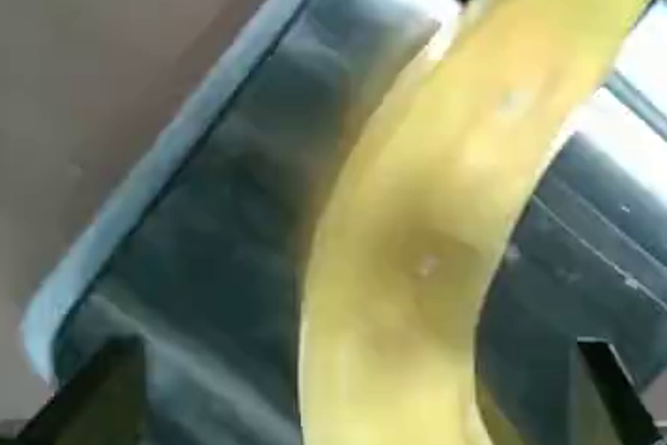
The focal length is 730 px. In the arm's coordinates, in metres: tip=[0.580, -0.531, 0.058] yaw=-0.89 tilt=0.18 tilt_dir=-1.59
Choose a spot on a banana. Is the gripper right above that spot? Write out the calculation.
Banana: pixel (426, 275)
Where the gripper would land: (361, 341)
Offset right in the picture ≈ 0.015 m
Offset up in the picture ≈ 0.014 m
Picture right, in the arm's axes = (cos(yaw), sin(yaw)) = (cos(-0.89), sin(-0.89)) = (0.629, -0.777)
Picture up, in the arm's axes = (-sin(yaw), cos(yaw)) = (0.777, 0.629)
Move = offset right · picture right + offset up · picture up = 0.015 · (0.629, -0.777) + 0.014 · (0.777, 0.629) = (0.020, -0.003) m
New position = tip + move = (0.580, -0.531) + (0.020, -0.003) = (0.600, -0.534) m
Distance to move = √(0.020² + (-0.003)²) = 0.02022 m
Lined up (within 0.02 m)? 0.02022 ≥ 0.02, so no
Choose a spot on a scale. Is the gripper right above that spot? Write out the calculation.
Scale: pixel (219, 217)
Where the gripper would land: (361, 341)
Offset right in the picture ≈ -0.033 m
Offset up in the picture ≈ 0.018 m
Picture right, in the arm's axes = (cos(yaw), sin(yaw)) = (cos(-0.89), sin(-0.89)) = (0.629, -0.777)
Picture up, in the arm's axes = (-sin(yaw), cos(yaw)) = (0.777, 0.629)
Move = offset right · picture right + offset up · picture up = -0.033 · (0.629, -0.777) + 0.018 · (0.777, 0.629) = (-0.007, 0.037) m
New position = tip + move = (0.580, -0.531) + (-0.007, 0.037) = (0.573, -0.494) m
Distance to move = √((-0.007)² + 0.037²) = 0.038 m
Lined up (within 0.02 m)? 0.038 ≥ 0.02, so no
